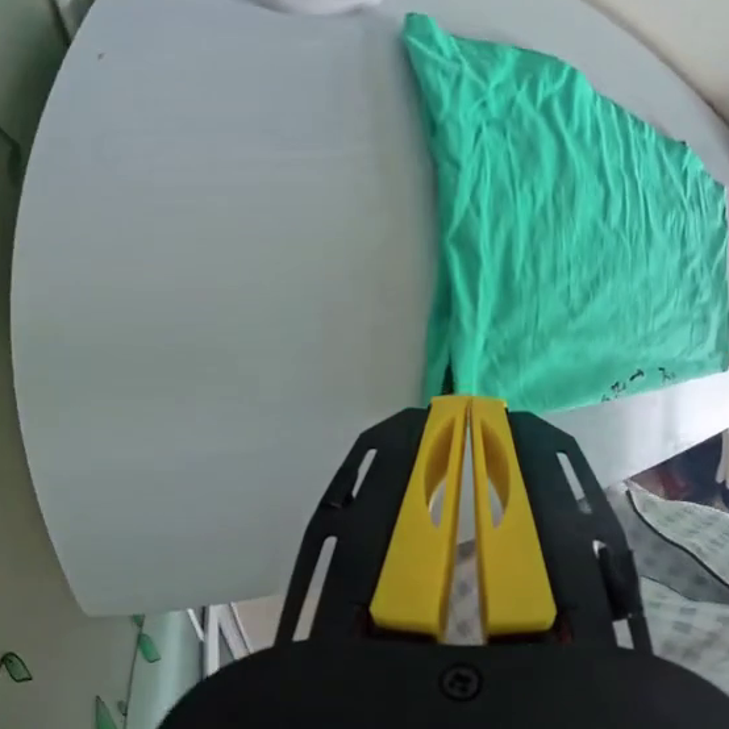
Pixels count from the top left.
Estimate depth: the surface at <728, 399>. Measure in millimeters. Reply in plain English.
In camera coordinates, the surface at <728, 399> has a depth of 443 mm.

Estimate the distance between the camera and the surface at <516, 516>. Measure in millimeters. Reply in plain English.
In camera coordinates, the surface at <516, 516> has a depth of 72 mm.

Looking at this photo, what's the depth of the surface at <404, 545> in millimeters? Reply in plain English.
Relative to the camera, the surface at <404, 545> sits at a depth of 72 mm.

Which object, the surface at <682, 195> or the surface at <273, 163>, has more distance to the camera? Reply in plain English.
Between the surface at <682, 195> and the surface at <273, 163>, the one lying at greater depth is the surface at <682, 195>.

